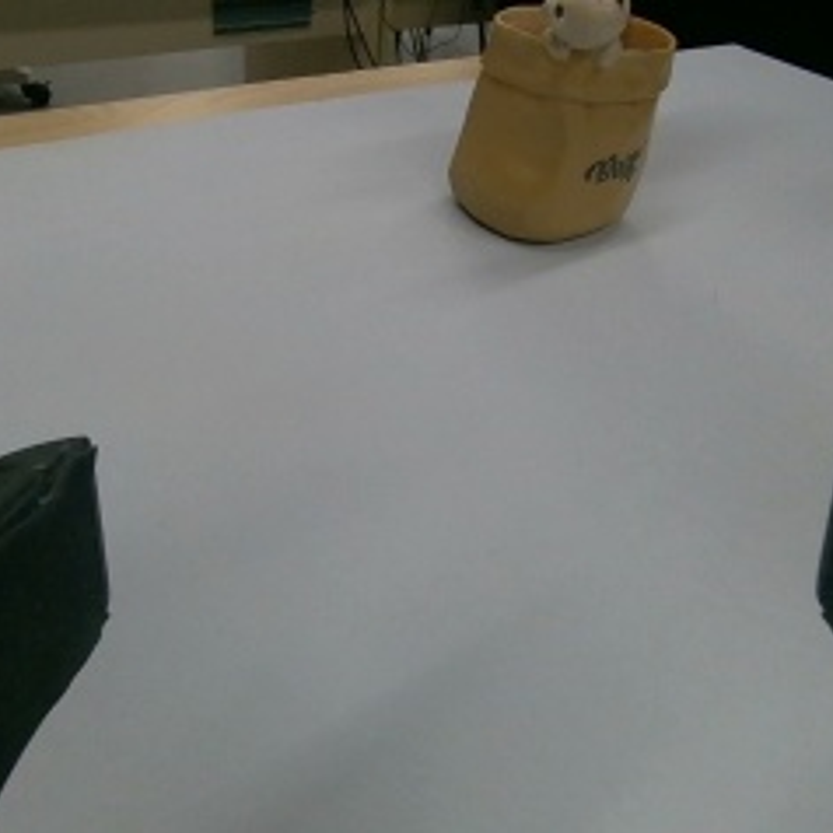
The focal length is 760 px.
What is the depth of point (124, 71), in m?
2.049
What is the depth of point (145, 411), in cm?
22.4
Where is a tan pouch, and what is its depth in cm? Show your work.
Pixel: (554, 138)
Opposite edges: (524, 240), (580, 53)
Size in the image = √((580 - 524)² + (240 - 53)²) = 195 px
Real size ≈ 7.3 cm
Distance from the camera = focal length · real size / size in the image = 760 · 7.3 / 195 = 28.5 cm
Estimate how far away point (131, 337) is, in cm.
25.0
